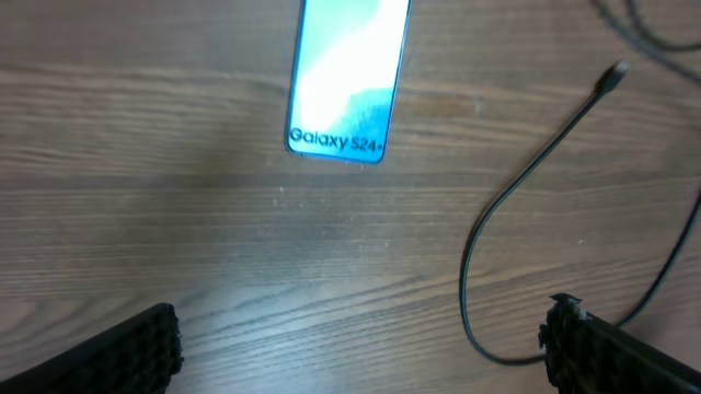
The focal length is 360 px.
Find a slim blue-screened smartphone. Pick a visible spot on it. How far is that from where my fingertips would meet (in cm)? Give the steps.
Where the fingertips would meet: pixel (348, 323), depth ~ 9.5 cm
Slim blue-screened smartphone: pixel (352, 29), depth ~ 24.7 cm
Ahead = object depth - fingertip depth = 24.7 - 9.5 = 15.2 cm
Right of the fingertips ~ 0.1 cm
Down from the fingertips ~ -15.1 cm
Total distance = sqrt(ahead**2 + right**2 + down**2) = sqrt(15.2**2 + 0.1**2 + (-15.1)**2) = 21.4 cm
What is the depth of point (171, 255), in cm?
26.6
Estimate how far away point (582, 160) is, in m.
0.320
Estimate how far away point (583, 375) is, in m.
0.080
